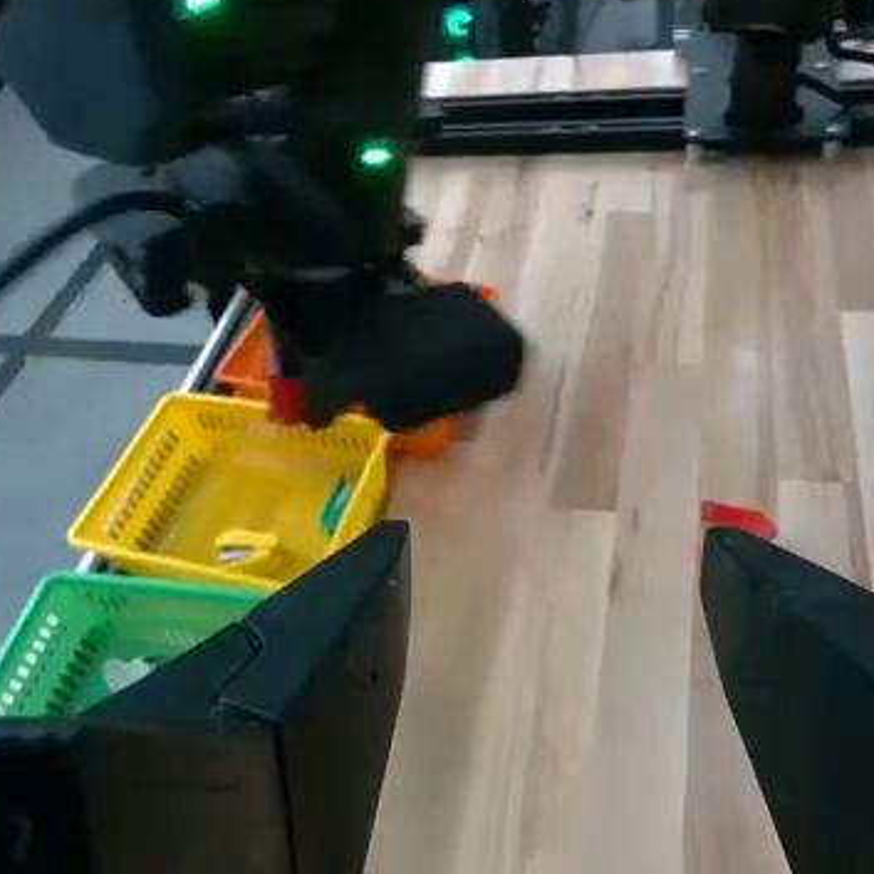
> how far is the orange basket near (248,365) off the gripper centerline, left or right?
16.5 centimeters to the left.
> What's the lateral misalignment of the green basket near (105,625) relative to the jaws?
21.8 centimeters to the left.
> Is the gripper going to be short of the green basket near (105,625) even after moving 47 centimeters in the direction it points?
No.
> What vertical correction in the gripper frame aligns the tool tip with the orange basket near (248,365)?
7.8 centimeters down.
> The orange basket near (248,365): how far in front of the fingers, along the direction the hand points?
40.2 centimeters.
